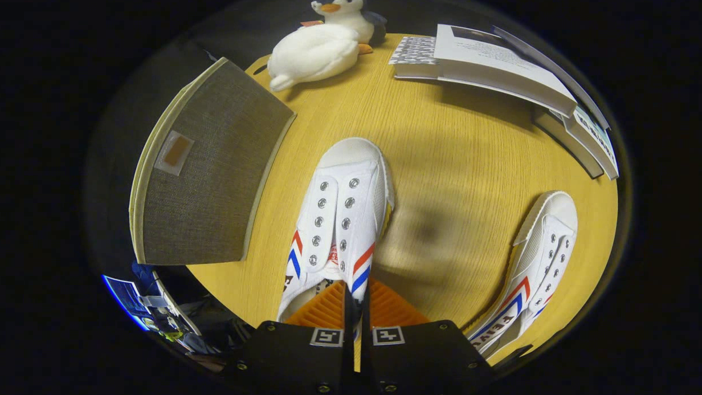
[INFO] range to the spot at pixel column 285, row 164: 0.252 m
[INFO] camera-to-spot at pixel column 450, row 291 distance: 0.150 m
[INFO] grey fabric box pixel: column 210, row 170
